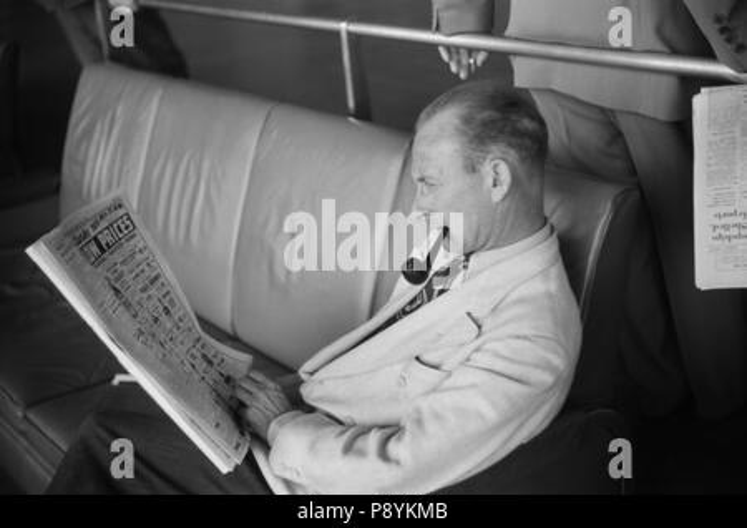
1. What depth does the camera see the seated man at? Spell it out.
one hundred seventy-six centimetres
